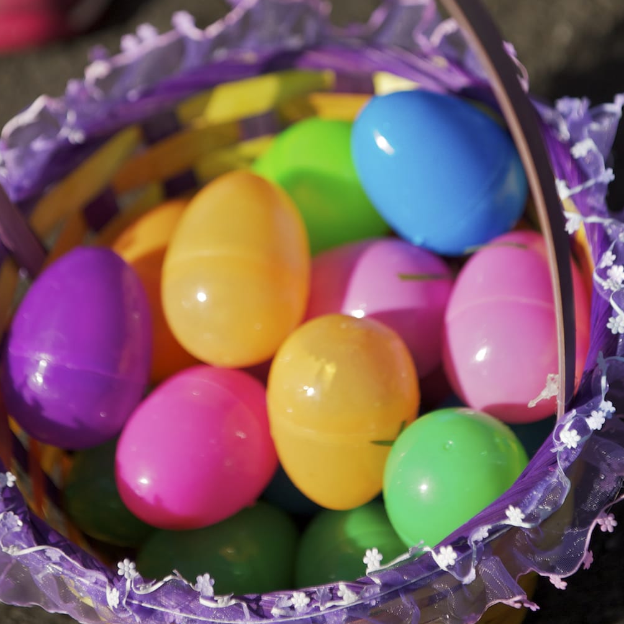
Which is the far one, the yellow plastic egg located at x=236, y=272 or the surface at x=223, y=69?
The surface at x=223, y=69.
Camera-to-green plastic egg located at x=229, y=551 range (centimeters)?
48.4cm.
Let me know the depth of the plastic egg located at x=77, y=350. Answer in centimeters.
48.6cm.
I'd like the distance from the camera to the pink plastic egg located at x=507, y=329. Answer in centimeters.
48.8cm.
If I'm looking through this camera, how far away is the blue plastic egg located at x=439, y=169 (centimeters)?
51.3cm.
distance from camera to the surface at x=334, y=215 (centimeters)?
54.9cm.
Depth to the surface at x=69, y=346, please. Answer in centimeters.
48.6cm.
